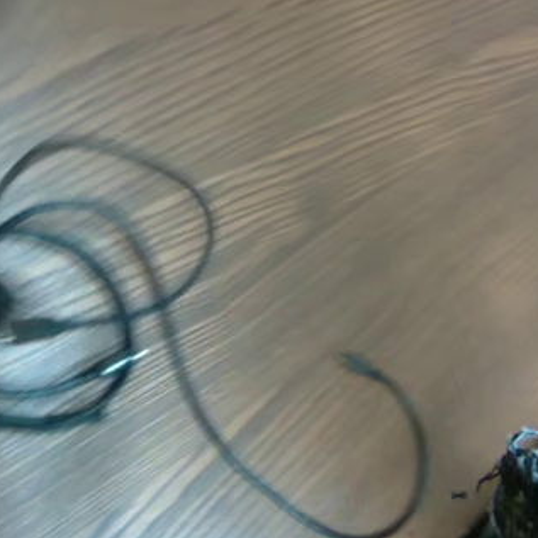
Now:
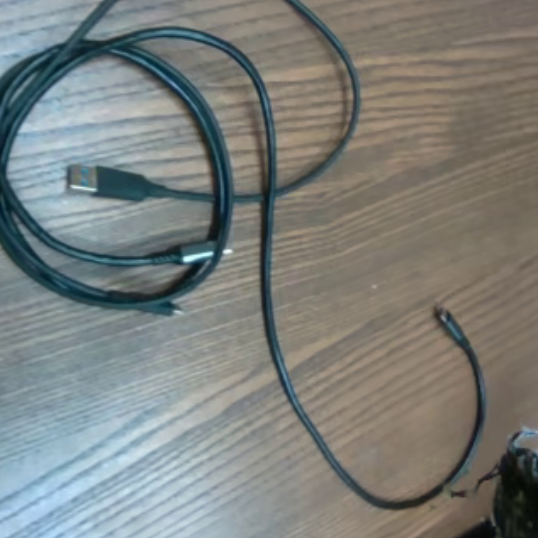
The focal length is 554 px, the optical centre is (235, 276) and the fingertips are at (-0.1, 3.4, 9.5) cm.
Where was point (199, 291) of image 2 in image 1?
[128, 396]
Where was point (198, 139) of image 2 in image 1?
[90, 278]
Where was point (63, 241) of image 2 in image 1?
[2, 389]
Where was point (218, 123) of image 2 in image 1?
[102, 262]
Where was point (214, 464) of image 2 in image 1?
out of view
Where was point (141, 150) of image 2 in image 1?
[48, 300]
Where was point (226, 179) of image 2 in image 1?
[123, 302]
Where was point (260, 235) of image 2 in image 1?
[166, 336]
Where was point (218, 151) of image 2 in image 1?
[108, 283]
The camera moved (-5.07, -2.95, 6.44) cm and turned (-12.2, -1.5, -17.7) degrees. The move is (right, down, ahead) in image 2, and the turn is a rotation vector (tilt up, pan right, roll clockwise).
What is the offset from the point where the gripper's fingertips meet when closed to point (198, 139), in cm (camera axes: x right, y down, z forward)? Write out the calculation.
In image 1: (90, 278)
Lens distortion: small
Corrected for the turn = (90, 278) rotated by (12.2, 1.5, 17.7) degrees = (126, 117)
Parallax in x = 126 − 198 = -72 px
Pixels from centre = 126 − 235 = -109 px
Depth = (focal length × move right − pixels from centre × move ahead) / parallax = (554 × (-5.07) − (-109) × 6.44) / (-72) = (-2808.78 − (-701.96)) / (-72) = -2106.82 / (-72) = 29.3 cm
Right of the camera = (x − centre x) × depth / focal length = (198 − 235) × 29.3 / 554 = -2.0 cm
Down from the camera = (y − centre y) × depth / focal length = (139 − 276) × 29.3 / 554 = -7.2 cm
From the fingertips = (right, down, depth) − fingertips = (-2.0, -7.2, 29.3) − (-0.1, 3.4, 9.5) = (-1.9, -10.6, 19.8) cm
Would the fingertips close on that exact spot? no
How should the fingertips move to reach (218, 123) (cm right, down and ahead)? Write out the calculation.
In image 1: (102, 262)
Lens distortion: small
Corrected for the turn = (102, 262) rotated by (12.2, 1.5, 17.7) degrees = (142, 104)
Parallax in x = 142 − 218 = -76 px
Pixels from centre = 142 − 235 = -93 px
Depth = (focal length × move right − pixels from centre × move ahead) / parallax = (554 × (-5.07) − (-93) × 6.44) / (-76) = (-2808.78 − (-598.92)) / (-76) = -2209.86 / (-76) = 29.1 cm
Right of the camera = (x − centre x) × depth / focal length = (218 − 235) × 29.1 / 554 = -0.9 cm
Down from the camera = (y − centre y) × depth / focal length = (123 − 276) × 29.1 / 554 = -8.0 cm
From the fingertips = (right, down, depth) − fingertips = (-0.9, -8.0, 29.1) − (-0.1, 3.4, 9.5) = (-0.8, -11.4, 19.6) cm
Would the fingertips close on that exact spot? no
